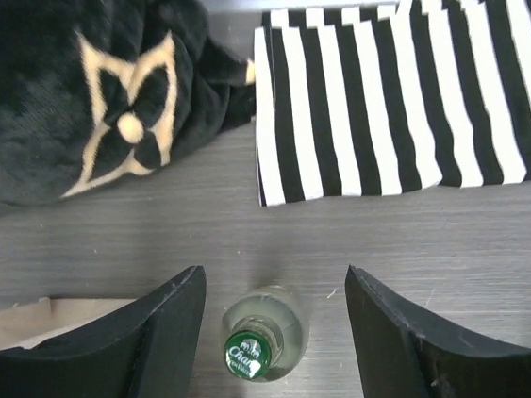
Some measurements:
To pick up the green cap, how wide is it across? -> 25 mm
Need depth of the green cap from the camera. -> 200 mm
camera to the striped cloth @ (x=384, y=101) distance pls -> 370 mm
